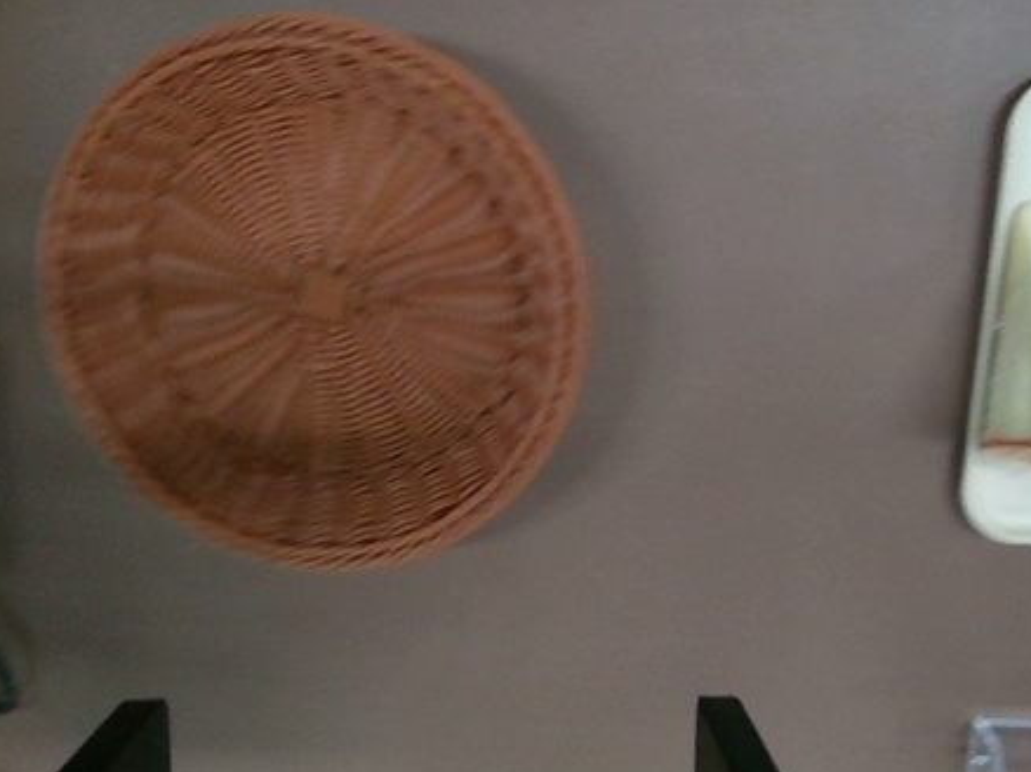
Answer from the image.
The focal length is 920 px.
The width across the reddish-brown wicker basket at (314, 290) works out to 29.0 centimetres.
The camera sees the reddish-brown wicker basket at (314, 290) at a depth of 51.8 centimetres.
